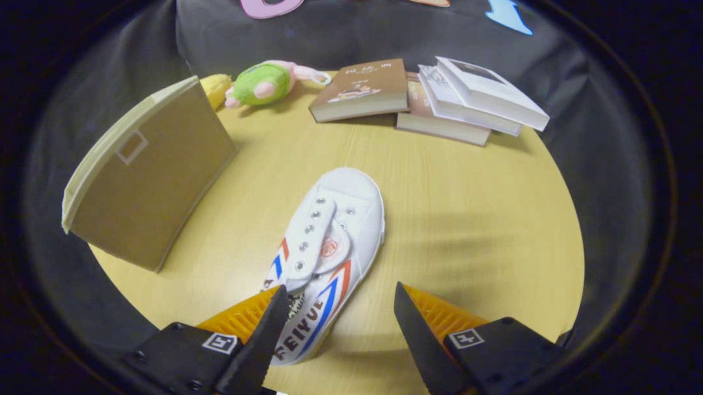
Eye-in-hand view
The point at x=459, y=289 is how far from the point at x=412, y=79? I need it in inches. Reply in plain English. Measured point to point, the point at x=412, y=79 and the point at x=459, y=289 are 19.3 inches apart.
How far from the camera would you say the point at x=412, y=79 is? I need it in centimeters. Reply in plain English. From the lens, the point at x=412, y=79 is about 41.2 centimeters away.
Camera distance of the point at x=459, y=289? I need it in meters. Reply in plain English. The point at x=459, y=289 appears at a camera distance of 0.187 meters.
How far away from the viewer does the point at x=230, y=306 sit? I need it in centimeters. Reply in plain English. In camera coordinates, the point at x=230, y=306 has a depth of 18.1 centimeters.
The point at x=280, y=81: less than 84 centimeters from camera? yep
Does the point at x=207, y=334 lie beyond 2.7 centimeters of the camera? yep
